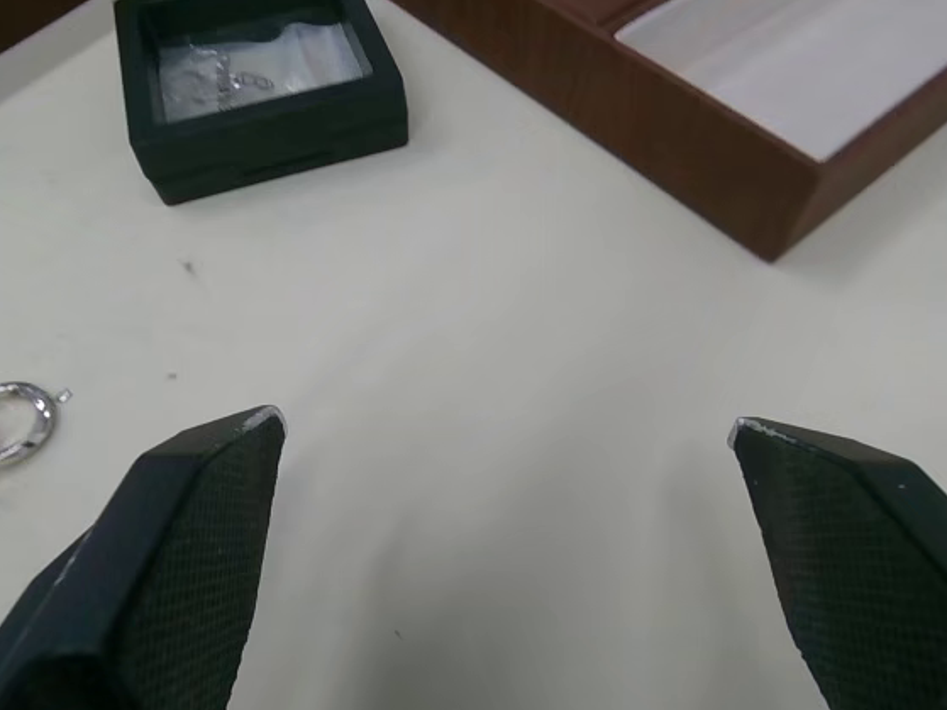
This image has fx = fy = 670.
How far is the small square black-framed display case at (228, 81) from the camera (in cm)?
16.5
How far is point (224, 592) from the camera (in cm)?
7.6
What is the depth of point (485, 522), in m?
0.12
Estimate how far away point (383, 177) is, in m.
0.17
